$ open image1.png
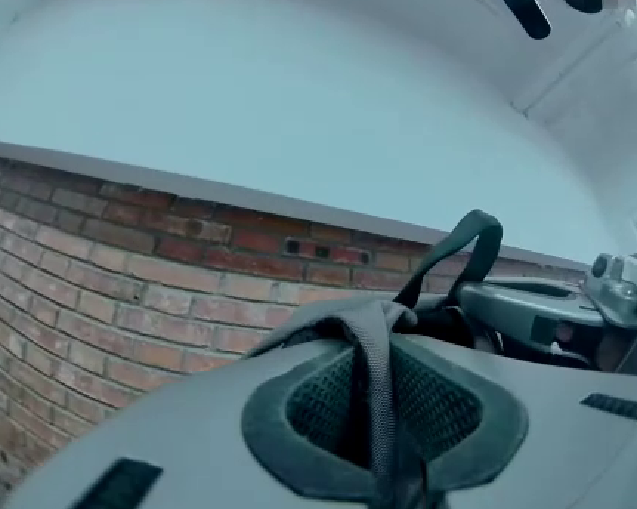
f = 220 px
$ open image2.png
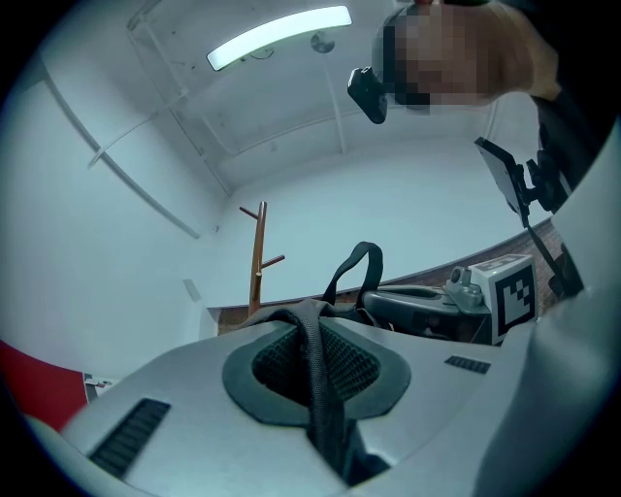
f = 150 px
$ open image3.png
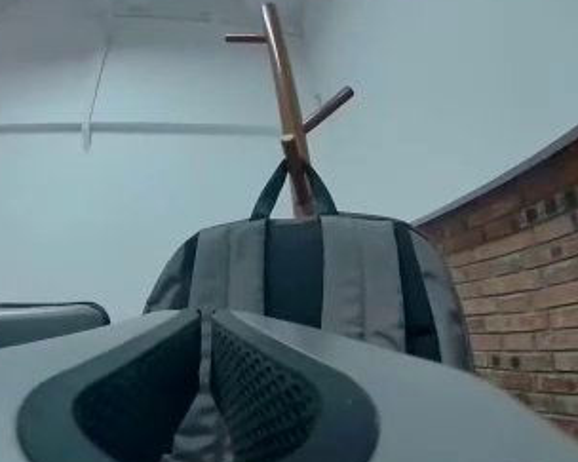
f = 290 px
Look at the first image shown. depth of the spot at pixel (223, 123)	0.48 metres.
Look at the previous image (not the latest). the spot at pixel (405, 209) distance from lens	1.06 metres.
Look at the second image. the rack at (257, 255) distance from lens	0.48 metres.
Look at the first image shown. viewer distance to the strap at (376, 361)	0.10 metres.
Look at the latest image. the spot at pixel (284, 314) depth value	0.23 metres.
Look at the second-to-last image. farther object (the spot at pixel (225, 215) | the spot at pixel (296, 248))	The spot at pixel (225, 215).
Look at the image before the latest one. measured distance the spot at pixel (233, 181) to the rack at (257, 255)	1.97 metres.
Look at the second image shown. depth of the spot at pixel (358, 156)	1.53 metres.
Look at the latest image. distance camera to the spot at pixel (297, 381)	0.08 metres.
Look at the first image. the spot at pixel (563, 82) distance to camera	0.74 metres.
